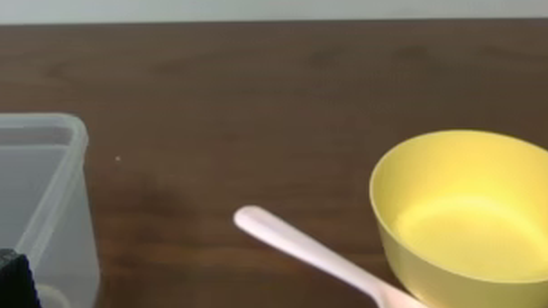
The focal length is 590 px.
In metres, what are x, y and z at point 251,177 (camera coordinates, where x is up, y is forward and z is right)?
(-0.015, 0.400, -0.014)

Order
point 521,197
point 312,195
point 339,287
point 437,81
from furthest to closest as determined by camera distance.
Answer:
point 437,81, point 312,195, point 521,197, point 339,287

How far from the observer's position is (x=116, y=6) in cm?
59.2

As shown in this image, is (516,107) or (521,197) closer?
(521,197)

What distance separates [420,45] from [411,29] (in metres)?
0.038

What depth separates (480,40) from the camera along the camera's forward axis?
0.553 m

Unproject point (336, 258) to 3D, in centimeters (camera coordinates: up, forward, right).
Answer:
(-5.7, 32.8, 3.5)

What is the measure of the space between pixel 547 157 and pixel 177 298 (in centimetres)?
22.0

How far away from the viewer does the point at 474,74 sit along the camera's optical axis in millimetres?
497

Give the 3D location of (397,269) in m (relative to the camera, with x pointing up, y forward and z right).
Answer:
(-0.059, 0.307, 0.064)

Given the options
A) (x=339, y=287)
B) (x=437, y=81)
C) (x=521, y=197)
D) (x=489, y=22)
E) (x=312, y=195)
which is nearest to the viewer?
(x=339, y=287)

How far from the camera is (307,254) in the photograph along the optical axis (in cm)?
33.4

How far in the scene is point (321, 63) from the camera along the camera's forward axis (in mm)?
525

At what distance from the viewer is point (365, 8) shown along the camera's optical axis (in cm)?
58.0

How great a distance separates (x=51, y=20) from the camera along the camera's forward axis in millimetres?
606

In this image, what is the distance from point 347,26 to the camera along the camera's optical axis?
1.932 ft

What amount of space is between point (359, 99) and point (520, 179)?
16.2cm

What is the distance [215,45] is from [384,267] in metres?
0.313

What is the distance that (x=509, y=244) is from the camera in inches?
13.28

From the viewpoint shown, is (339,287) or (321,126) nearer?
(339,287)

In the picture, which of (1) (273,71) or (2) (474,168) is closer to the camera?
(2) (474,168)

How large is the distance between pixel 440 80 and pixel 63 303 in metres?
0.338

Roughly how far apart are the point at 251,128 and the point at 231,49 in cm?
13.8
